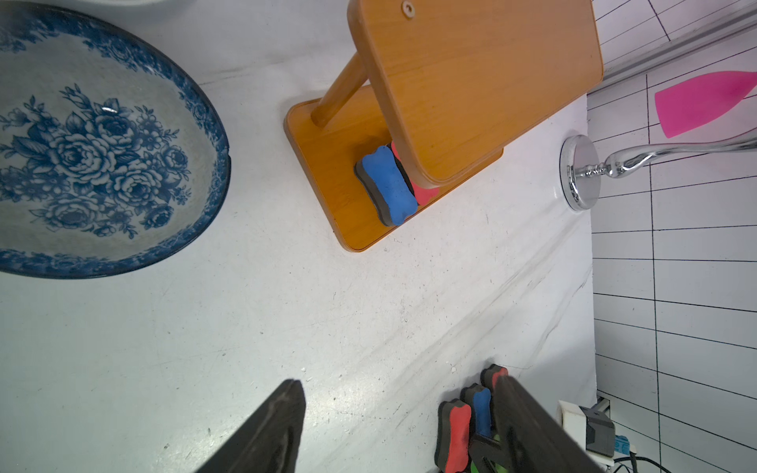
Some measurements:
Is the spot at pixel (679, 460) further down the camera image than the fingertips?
Yes.

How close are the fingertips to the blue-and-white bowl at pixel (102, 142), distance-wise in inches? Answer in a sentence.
From the fingertips, the distance to the blue-and-white bowl comes to 8.5 inches.

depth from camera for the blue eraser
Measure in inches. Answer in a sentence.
The blue eraser has a depth from the camera of 10.1 inches.

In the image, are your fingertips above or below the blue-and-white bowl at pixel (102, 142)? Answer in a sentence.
The fingertips appear below the blue-and-white bowl at pixel (102, 142) in the image.

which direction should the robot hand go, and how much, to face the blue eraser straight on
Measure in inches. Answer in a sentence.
The gripper is lined up with the blue eraser once it moves 0.1 inches to the left and 0.6 inches up.

